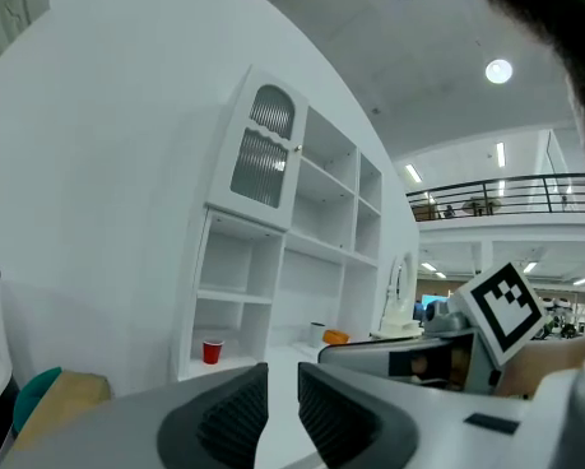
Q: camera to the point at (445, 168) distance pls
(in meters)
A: 4.988 meters
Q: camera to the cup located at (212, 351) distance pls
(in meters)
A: 0.510 meters
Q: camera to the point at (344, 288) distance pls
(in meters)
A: 1.212 meters
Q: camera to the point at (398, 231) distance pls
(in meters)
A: 1.904 meters
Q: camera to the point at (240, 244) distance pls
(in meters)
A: 0.812 meters
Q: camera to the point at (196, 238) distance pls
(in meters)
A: 0.490 meters
